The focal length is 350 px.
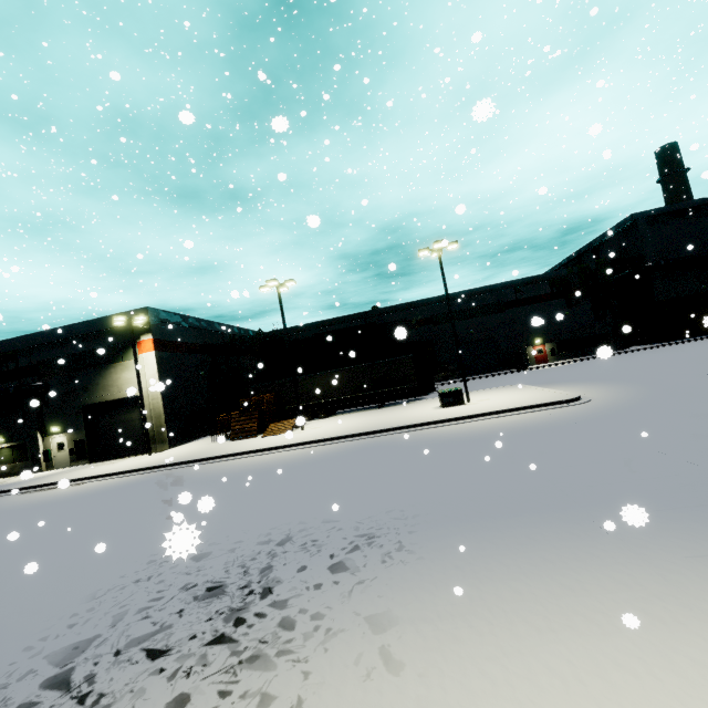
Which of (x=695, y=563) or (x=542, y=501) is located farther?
(x=542, y=501)

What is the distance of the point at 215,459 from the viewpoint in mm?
19125

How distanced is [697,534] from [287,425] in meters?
21.1

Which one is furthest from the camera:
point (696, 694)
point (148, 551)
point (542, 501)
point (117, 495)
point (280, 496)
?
point (117, 495)

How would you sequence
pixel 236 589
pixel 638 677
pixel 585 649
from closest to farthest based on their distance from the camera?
pixel 638 677, pixel 585 649, pixel 236 589

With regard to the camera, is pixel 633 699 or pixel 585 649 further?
pixel 585 649

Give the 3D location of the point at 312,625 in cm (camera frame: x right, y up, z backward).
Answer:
(-56, -365, -476)

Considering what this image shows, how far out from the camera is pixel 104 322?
27.4 m

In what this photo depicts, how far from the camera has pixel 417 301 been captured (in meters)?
45.7

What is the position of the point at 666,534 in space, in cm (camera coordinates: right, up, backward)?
(469, -272, -532)

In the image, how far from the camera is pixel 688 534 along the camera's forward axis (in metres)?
5.23

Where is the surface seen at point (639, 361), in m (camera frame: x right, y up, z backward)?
(23.78, -0.60, -29.44)

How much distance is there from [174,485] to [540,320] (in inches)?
606

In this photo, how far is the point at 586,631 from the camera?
3867 millimetres

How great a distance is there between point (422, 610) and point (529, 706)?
1.65 metres

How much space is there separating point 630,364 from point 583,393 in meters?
13.6

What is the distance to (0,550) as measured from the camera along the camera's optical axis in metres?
10.6

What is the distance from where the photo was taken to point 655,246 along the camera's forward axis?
42.2 metres

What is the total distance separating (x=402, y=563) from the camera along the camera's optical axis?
19.2ft

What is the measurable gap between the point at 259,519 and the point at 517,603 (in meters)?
6.58

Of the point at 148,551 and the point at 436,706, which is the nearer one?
the point at 436,706

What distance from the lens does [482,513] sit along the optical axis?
23.3 feet

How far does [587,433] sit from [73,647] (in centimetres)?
1337
